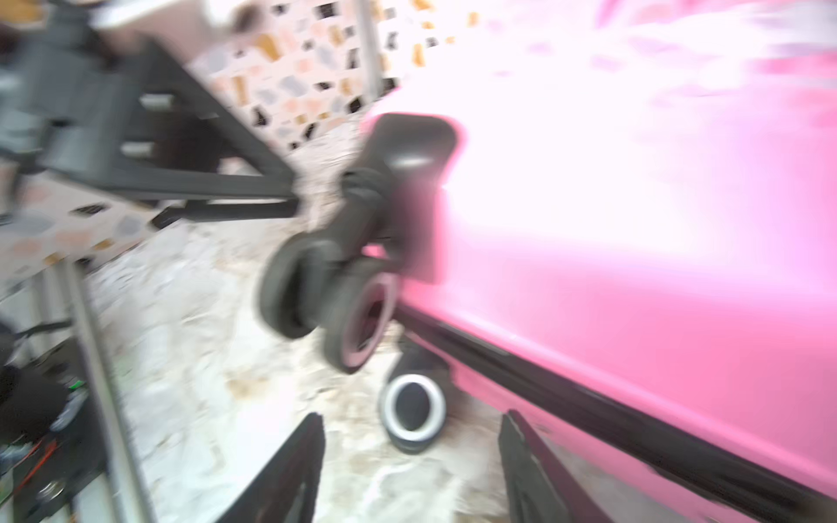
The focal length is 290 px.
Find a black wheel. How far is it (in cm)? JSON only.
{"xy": [416, 391], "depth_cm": 23.9}
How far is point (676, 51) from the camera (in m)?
0.153
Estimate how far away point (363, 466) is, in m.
0.256
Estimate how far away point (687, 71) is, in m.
0.141
